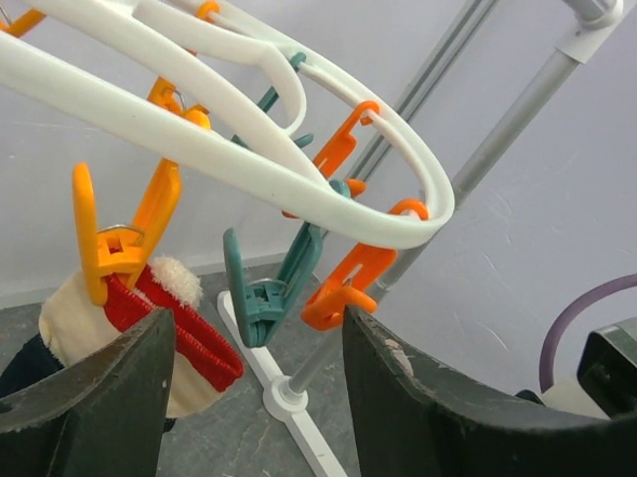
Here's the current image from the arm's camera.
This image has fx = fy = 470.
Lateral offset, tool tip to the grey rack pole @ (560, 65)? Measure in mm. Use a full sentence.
In the left-right direction, the grey rack pole @ (560, 65) is displaced from the claw by 229 millimeters right.
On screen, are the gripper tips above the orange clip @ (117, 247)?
No.
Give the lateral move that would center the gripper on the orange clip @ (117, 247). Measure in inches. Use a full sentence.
Relative to the jaws, the side-to-side position of the orange clip @ (117, 247) is 1.8 inches left.
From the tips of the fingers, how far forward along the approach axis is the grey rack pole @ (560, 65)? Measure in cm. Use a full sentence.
Ignoring sideways offset, the grey rack pole @ (560, 65) is ahead of the fingertips along the tool axis by 25.5 centimeters.
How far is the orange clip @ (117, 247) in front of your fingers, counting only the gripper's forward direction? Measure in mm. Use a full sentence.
The axial distance from the jaws to the orange clip @ (117, 247) is 21 millimeters.
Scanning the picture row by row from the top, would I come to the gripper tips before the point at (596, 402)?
Yes.
